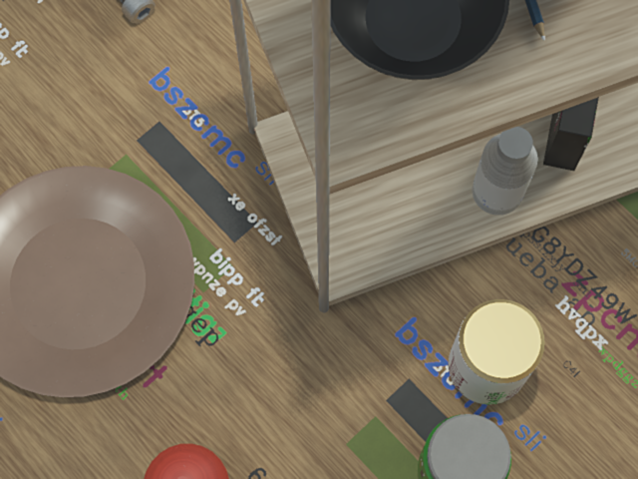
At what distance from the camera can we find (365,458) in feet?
3.934

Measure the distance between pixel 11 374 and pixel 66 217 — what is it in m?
0.163

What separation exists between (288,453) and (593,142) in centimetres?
42.2

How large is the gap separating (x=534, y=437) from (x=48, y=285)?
0.480 m

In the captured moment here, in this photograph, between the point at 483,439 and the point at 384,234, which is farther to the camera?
the point at 384,234

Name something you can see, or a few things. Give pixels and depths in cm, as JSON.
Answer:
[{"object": "bottle", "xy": [504, 172], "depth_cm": 115.9}, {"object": "plate", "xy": [88, 280], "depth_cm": 124.7}]

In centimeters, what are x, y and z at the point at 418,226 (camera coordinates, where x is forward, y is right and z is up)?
(124.9, 9.5, 1.3)

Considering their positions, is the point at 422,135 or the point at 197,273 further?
the point at 197,273

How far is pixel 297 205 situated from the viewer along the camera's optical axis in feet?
4.120

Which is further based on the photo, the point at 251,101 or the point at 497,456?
the point at 251,101

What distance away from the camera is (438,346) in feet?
4.035

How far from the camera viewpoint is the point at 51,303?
4.070 ft

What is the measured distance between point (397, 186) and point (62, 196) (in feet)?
1.066

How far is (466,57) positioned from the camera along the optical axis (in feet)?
3.039

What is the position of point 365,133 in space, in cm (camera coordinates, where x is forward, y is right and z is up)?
(93.4, 3.3, 7.6)

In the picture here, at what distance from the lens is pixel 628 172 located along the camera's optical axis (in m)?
1.264

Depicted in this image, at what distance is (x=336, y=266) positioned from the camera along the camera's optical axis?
1237 mm

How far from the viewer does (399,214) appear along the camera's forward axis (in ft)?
4.109
